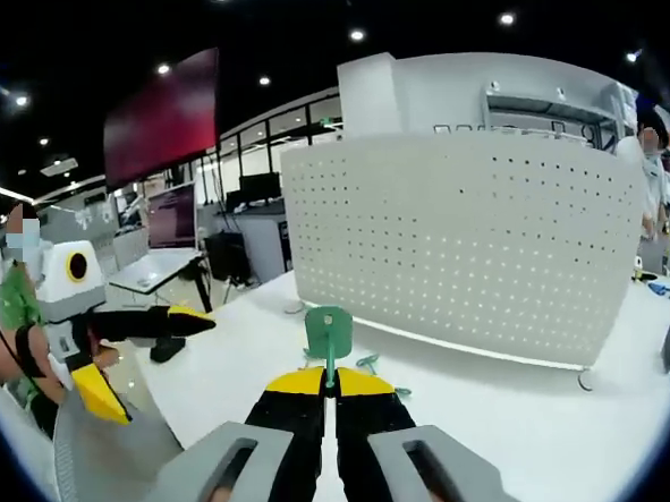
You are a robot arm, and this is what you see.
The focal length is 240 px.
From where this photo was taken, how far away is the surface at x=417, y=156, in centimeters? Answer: Roughly 33.4 centimeters.
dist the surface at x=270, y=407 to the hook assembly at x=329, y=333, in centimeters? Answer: Roughly 6.3 centimeters.
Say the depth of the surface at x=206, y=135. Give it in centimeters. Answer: Roughly 52.2 centimeters.
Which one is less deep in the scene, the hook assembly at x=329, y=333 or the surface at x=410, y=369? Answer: The hook assembly at x=329, y=333.
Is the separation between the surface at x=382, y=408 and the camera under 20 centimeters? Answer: Yes.
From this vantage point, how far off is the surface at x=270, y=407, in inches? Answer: Roughly 2.6 inches.
